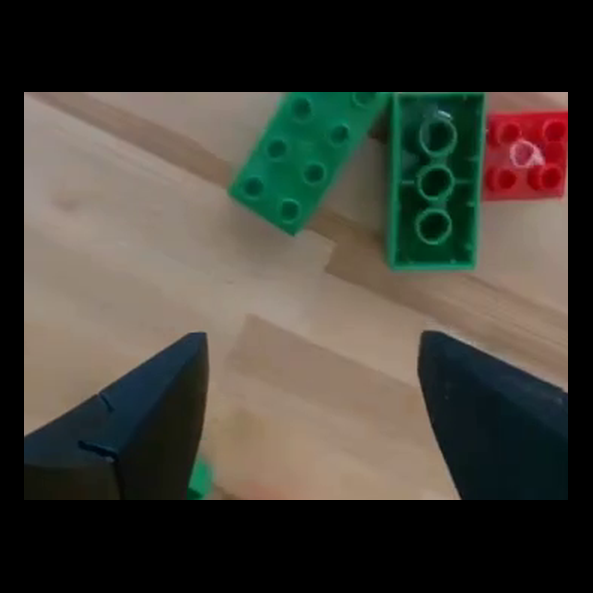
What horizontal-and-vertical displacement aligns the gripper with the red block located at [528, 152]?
7.7 centimeters right, 3.6 centimeters up
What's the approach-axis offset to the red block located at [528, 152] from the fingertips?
8.0 centimeters
